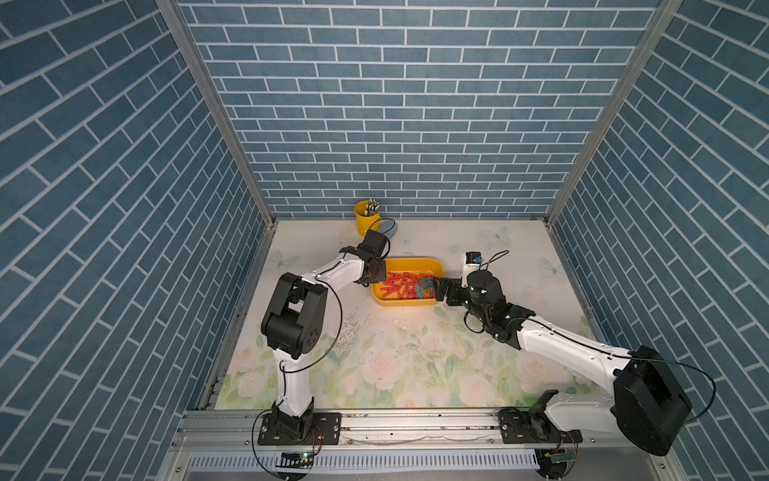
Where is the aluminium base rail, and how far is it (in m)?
(462, 444), 0.738 m
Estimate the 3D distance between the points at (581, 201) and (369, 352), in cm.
91.3
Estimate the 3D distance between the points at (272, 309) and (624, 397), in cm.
57.5
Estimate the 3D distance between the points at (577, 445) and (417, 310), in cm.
52.7
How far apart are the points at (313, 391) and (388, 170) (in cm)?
75.8
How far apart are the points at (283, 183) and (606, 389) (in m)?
1.123
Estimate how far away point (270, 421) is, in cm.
75.9
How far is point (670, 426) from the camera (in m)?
0.420
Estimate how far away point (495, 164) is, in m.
1.068
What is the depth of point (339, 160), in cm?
105.4
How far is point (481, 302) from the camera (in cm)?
65.0
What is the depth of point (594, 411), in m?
0.522
